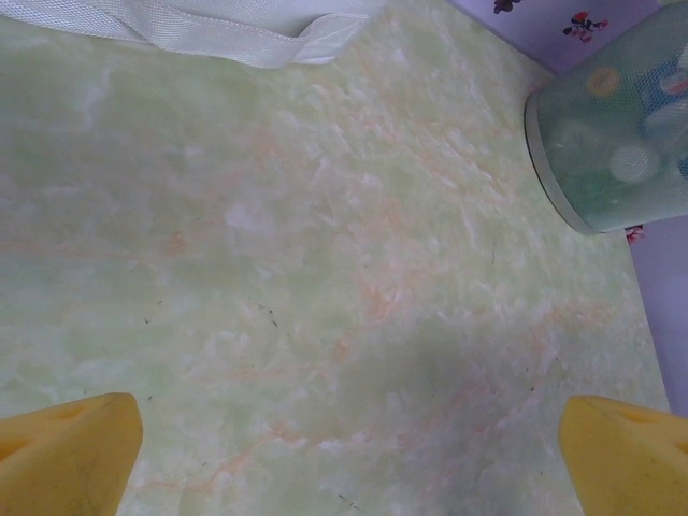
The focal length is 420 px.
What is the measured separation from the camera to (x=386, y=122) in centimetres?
36.6

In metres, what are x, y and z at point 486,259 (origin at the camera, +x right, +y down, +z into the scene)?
(0.136, 0.002, 0.404)

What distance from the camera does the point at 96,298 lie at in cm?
20.2

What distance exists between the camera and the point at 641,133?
0.425 meters

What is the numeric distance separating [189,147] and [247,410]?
156 mm

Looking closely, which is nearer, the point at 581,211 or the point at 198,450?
the point at 198,450

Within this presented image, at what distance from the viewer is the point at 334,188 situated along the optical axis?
31.1 centimetres

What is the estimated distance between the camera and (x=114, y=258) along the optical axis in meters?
0.211

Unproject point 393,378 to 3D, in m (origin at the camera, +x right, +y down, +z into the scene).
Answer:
(0.035, 0.086, 0.300)

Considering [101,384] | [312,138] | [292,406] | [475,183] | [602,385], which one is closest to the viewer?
[101,384]

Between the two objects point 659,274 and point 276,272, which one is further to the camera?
point 659,274

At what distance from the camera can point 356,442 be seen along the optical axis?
26.8 centimetres

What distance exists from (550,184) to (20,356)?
0.523 meters

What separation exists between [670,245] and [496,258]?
436 mm

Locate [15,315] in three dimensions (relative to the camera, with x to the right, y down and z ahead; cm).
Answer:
(-14.3, 2.5, 18.2)

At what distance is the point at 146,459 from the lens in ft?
0.650

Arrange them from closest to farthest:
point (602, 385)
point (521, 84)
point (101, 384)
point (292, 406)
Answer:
point (101, 384) < point (292, 406) < point (602, 385) < point (521, 84)

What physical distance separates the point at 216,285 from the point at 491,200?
0.308 metres

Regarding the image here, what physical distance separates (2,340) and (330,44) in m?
0.263

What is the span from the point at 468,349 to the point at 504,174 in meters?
0.215

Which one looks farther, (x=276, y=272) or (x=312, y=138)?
(x=312, y=138)

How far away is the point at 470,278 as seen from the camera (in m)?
0.381

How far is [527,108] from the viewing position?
0.533 meters
